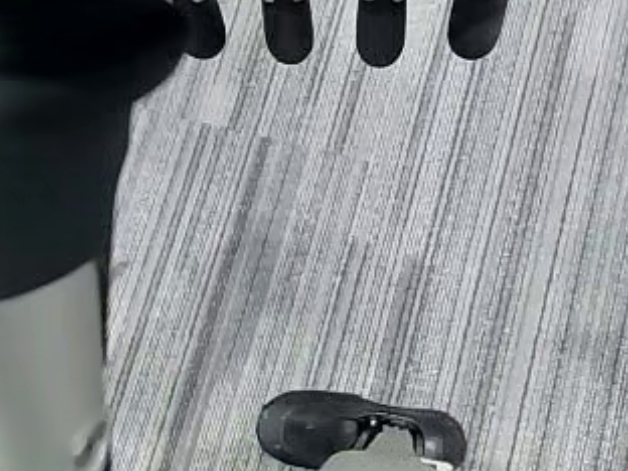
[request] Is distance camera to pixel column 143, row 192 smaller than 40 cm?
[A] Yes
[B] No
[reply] B
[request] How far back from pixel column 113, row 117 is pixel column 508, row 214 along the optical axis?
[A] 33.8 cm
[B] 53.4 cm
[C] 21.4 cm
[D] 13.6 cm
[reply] B
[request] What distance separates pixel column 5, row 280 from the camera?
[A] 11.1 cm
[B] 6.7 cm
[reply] B
